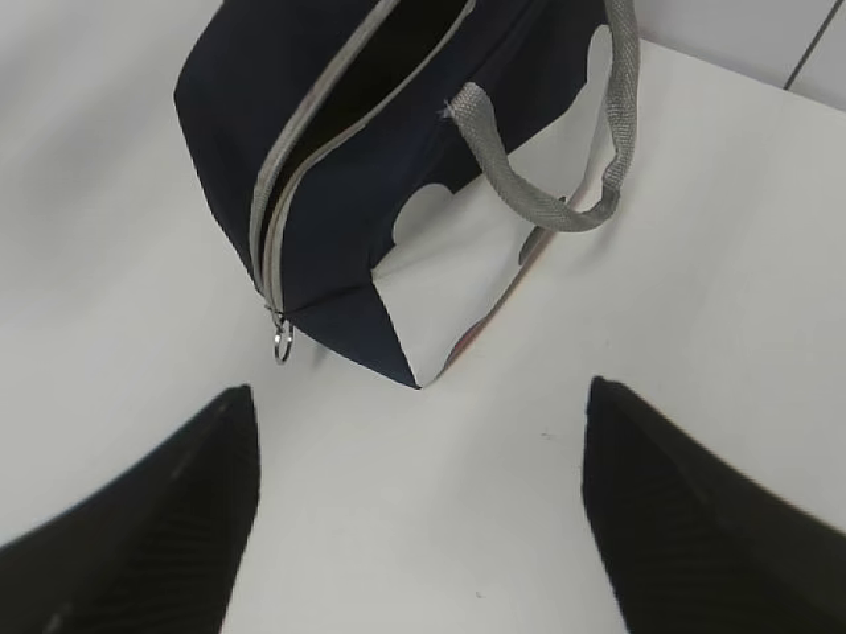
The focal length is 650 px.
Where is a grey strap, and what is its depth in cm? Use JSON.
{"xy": [471, 108], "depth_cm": 23.8}
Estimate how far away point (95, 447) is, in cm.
41.7
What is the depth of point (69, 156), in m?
0.528
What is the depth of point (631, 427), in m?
0.098
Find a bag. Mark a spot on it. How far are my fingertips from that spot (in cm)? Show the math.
Where the fingertips would meet: pixel (419, 428), depth ≈ 12.1 cm
Bag: pixel (341, 126), depth ≈ 24.7 cm
Forward = object depth - fingertip depth = 24.7 - 12.1 = 12.6 cm
Right of the fingertips ≈ -3.1 cm
Down from the fingertips ≈ -8.9 cm
Distance = √(forward² + right² + down²) = √(12.6² + (-3.1)² + (-8.9)²) = 15.7 cm
